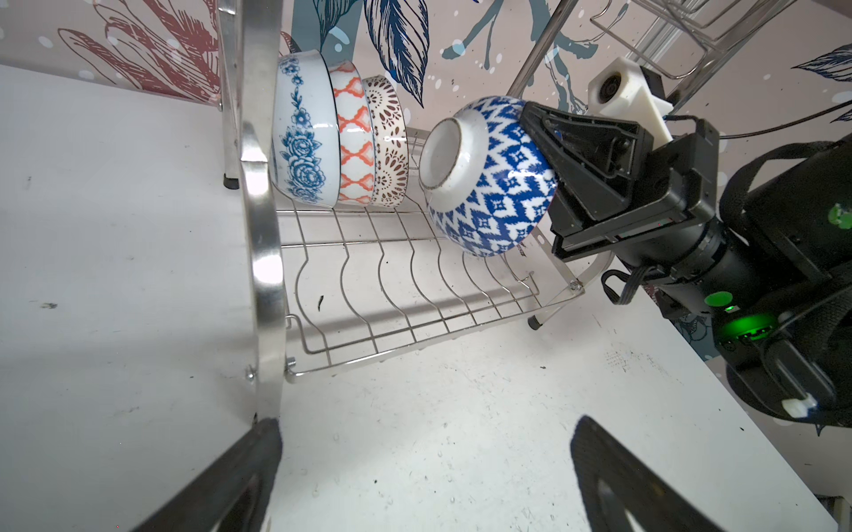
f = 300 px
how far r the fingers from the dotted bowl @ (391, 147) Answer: 8.1 inches
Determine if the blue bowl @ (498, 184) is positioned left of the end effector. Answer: no
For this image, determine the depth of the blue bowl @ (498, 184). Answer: 7.4 inches
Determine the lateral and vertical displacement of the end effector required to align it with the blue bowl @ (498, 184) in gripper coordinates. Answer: right by 1.9 inches / up by 1.7 inches
